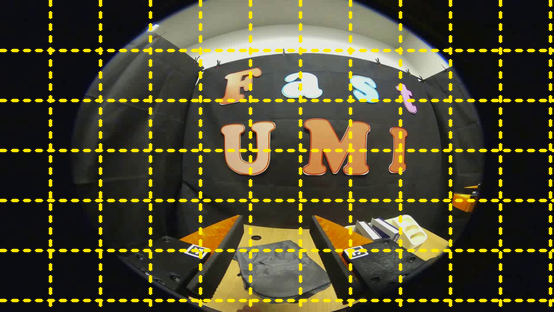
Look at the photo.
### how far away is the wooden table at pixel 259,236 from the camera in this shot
around 26.1 in

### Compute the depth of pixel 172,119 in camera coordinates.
around 25.8 in

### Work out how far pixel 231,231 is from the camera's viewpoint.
around 3.9 in

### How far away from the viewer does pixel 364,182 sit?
around 24.5 in

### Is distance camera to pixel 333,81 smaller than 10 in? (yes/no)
no

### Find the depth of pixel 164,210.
around 23.4 in

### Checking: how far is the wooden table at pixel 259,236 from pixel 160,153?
around 30.9 in

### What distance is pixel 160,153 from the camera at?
around 23.5 in

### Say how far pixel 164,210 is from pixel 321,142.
around 40.3 in

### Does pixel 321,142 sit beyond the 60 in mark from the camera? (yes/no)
no

